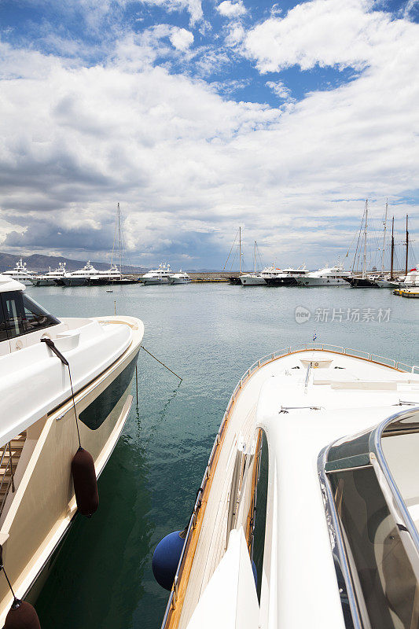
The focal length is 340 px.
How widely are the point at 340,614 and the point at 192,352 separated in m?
17.2

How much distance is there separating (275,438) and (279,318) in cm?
3049

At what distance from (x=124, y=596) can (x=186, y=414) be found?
20.1 ft

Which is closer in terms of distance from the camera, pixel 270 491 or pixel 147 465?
pixel 270 491

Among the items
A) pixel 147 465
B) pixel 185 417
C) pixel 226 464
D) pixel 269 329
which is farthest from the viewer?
pixel 269 329

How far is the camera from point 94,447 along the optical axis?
6039 mm

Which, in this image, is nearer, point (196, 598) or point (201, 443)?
point (196, 598)

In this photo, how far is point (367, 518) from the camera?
82.3 inches

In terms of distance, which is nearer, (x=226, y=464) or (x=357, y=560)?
(x=357, y=560)

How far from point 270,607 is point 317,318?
109ft

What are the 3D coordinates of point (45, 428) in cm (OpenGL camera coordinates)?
(-209, -146, -435)

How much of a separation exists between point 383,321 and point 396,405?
30.5 meters

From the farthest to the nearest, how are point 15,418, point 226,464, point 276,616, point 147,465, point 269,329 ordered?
point 269,329
point 147,465
point 226,464
point 15,418
point 276,616

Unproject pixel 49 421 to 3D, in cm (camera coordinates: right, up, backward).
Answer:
(-209, -140, -443)

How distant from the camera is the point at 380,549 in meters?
1.90

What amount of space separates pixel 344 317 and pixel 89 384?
33.2 metres

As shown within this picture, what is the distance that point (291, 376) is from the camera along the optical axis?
24.1 ft

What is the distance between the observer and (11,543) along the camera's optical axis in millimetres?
3654

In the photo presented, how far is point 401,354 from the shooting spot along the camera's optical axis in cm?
1878

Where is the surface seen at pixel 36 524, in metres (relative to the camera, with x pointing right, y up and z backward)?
(-2.11, -2.56, -4.15)

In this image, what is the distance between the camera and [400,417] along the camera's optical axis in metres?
2.95

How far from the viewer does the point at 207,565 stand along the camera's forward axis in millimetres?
3613

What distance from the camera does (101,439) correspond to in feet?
20.9
